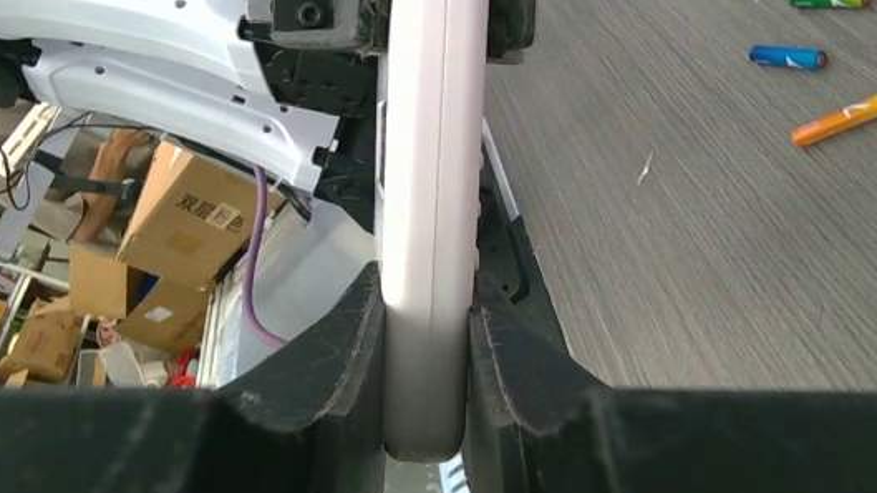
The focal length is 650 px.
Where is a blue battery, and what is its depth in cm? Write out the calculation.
Pixel: (809, 58)
Edges: (749, 54), (825, 60)
Span in pixels = sqrt((825 - 749)^2 + (60 - 54)^2) = 76 px
Physical span: about 4.2 cm
Distance from the camera = focal length * physical span / span in pixels = 650 * 4.2 / 76 = 35.9 cm
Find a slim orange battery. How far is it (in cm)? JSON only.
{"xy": [872, 108], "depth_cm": 30.7}
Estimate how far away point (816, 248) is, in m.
0.309
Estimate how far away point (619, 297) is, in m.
0.390
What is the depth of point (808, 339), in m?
0.294
